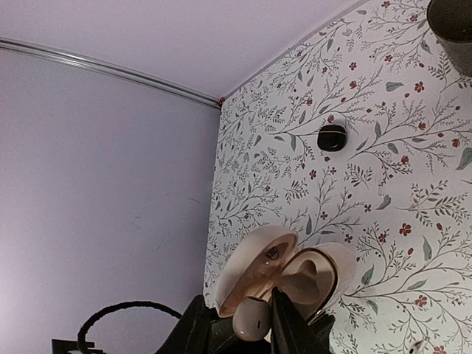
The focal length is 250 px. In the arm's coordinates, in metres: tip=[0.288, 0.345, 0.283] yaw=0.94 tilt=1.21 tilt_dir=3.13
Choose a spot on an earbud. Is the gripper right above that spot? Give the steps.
Earbud: pixel (253, 315)
Where the gripper would land: (240, 304)
Offset right in the picture ≈ 0.003 m
Offset up in the picture ≈ -0.004 m
Picture right, in the arm's axes = (cos(yaw), sin(yaw)) = (cos(0.94), sin(0.94)) = (0.590, 0.808)
Picture up, in the arm's axes = (-sin(yaw), cos(yaw)) = (-0.808, 0.590)
Move = offset right * picture right + offset up * picture up = 0.003 * (0.590, 0.808) + (-0.004) * (-0.808, 0.590) = (0.005, 0.000) m
Target = tip + move = (0.288, 0.345) + (0.005, 0.000) = (0.293, 0.345) m
Distance to move = sqrt(0.005^2 + 0.000^2) = 0.005 m
Lined up (within 0.02 m)? 0.005 < 0.02, so yes
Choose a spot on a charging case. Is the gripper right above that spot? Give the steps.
Charging case: pixel (264, 262)
Where the gripper would land: (240, 304)
Offset right in the picture ≈ 0.015 m
Offset up in the picture ≈ 0.017 m
Picture right, in the arm's axes = (cos(yaw), sin(yaw)) = (cos(0.94), sin(0.94)) = (0.590, 0.808)
Picture up, in the arm's axes = (-sin(yaw), cos(yaw)) = (-0.808, 0.590)
Move = offset right * picture right + offset up * picture up = 0.015 * (0.590, 0.808) + 0.017 * (-0.808, 0.590) = (-0.005, 0.022) m
Target = tip + move = (0.288, 0.345) + (-0.005, 0.022) = (0.283, 0.367) m
Distance to move = sqrt((-0.005)^2 + 0.022^2) = 0.023 m
Lined up (within 0.02 m)? 0.023 >= 0.02, so no
